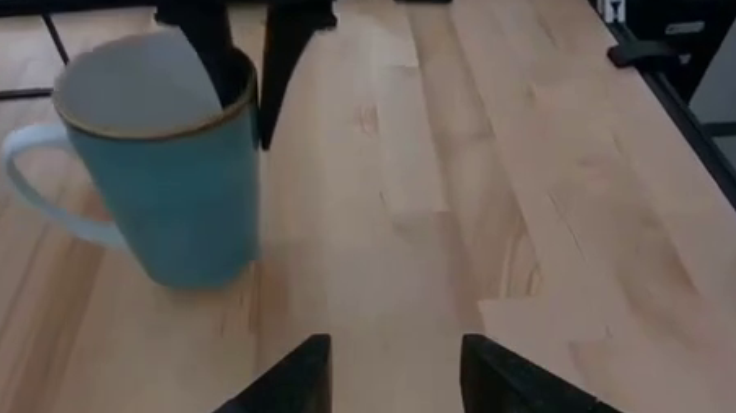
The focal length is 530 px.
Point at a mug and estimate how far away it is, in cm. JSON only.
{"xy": [166, 147], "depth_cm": 23.0}
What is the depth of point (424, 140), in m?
0.428
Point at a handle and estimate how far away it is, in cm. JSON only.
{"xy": [90, 231], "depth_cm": 34.8}
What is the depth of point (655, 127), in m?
0.427
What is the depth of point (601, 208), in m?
0.375
